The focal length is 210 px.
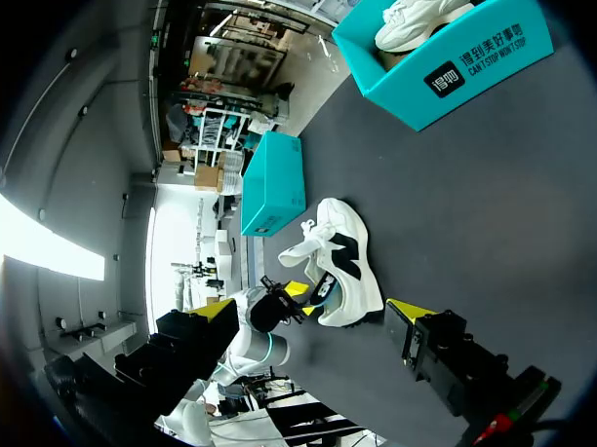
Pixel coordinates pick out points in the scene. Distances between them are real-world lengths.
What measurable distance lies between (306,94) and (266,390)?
543.7 centimetres

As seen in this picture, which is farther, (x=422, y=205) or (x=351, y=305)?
(x=351, y=305)

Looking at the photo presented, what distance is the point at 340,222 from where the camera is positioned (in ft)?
1.382

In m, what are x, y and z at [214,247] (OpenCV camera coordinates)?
(-1.789, 0.504, 4.057)

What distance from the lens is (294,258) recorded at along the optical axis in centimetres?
38.7

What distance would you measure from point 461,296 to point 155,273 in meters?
5.212

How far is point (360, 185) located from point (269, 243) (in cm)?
62.1

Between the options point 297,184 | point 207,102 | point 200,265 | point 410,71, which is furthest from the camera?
point 207,102

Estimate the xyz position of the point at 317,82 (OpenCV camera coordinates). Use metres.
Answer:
(0.227, -1.947, 2.323)

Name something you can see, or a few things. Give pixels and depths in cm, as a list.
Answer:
- shoe [343, 251]: 38.8 cm

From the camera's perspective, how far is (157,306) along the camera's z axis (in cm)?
365.7

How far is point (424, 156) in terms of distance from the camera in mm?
290

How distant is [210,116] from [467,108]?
366.7 centimetres

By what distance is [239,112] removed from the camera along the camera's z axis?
9.819 feet

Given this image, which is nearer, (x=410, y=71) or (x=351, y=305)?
(x=410, y=71)

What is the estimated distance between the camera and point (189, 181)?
15.051ft

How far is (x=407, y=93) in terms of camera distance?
0.218 meters

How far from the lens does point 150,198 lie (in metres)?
4.145
